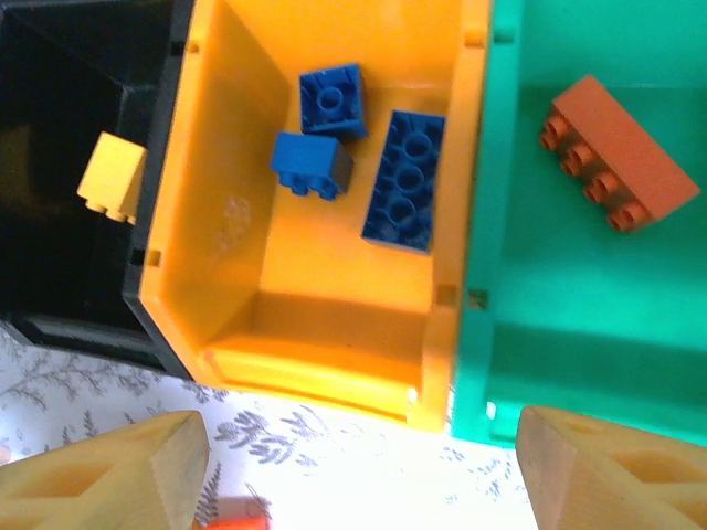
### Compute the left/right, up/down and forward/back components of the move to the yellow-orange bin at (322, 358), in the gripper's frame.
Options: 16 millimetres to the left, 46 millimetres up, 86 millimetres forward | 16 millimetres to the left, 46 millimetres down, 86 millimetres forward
16 millimetres to the left, 46 millimetres down, 86 millimetres forward

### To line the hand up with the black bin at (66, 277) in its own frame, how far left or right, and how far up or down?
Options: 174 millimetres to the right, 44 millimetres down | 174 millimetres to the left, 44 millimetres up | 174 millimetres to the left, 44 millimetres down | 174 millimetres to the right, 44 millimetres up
174 millimetres to the left, 44 millimetres down

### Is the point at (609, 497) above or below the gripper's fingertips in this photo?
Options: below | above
below

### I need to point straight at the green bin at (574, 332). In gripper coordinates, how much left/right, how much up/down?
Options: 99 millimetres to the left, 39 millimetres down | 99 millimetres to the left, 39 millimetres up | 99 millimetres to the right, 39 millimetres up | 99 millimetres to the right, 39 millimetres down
99 millimetres to the right, 39 millimetres down

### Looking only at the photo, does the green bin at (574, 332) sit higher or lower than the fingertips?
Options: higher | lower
higher

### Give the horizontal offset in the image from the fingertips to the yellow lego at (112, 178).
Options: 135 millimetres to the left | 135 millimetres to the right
135 millimetres to the left

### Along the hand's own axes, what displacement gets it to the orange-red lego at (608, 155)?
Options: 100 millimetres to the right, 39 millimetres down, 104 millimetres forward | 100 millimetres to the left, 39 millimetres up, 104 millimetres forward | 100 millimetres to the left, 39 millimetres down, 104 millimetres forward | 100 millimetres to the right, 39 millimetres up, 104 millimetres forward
100 millimetres to the right, 39 millimetres up, 104 millimetres forward

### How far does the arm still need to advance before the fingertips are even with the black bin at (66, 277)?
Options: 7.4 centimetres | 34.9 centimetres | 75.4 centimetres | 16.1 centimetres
16.1 centimetres

